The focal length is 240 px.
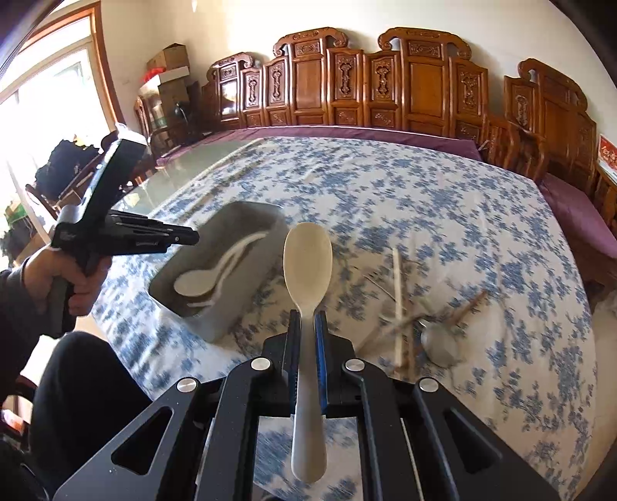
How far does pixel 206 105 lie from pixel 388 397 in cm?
225.3

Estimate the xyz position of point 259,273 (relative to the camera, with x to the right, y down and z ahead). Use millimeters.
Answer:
(-61, 17, 301)

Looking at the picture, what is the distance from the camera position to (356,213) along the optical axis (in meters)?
0.395

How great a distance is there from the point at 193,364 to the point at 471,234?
0.445 meters

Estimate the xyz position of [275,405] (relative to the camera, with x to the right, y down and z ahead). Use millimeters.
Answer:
(-10, 47, 66)

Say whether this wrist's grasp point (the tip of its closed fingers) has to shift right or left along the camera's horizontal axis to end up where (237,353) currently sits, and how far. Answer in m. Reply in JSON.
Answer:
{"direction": "left", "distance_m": 0.079}

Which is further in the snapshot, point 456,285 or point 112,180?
point 456,285

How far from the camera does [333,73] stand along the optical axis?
108.0cm

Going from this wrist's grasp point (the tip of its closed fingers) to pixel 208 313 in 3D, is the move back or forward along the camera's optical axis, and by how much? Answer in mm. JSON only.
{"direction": "forward", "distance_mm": 98}

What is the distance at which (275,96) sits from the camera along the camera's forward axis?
1330 mm

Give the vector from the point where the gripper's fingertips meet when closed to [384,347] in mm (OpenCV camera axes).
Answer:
(80, 55, 99)

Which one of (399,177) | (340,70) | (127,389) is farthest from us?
(340,70)

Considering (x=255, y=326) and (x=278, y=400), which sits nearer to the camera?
(x=278, y=400)

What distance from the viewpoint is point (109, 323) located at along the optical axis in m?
0.289

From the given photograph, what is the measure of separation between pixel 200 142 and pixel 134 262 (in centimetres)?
145.5

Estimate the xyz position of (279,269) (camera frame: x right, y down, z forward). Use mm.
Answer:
(-38, 13, 327)

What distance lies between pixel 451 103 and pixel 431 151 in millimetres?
696

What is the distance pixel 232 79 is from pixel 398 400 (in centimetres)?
204.6

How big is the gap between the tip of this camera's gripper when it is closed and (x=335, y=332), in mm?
131

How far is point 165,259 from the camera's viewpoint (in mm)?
382

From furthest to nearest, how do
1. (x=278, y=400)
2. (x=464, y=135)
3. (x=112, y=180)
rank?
1. (x=464, y=135)
2. (x=112, y=180)
3. (x=278, y=400)

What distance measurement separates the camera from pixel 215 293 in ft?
0.959

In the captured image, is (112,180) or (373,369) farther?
(112,180)

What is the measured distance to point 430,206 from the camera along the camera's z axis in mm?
384

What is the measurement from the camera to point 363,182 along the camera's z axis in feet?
1.549

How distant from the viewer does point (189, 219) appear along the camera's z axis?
46.7 cm

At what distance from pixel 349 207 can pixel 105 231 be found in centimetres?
36.8
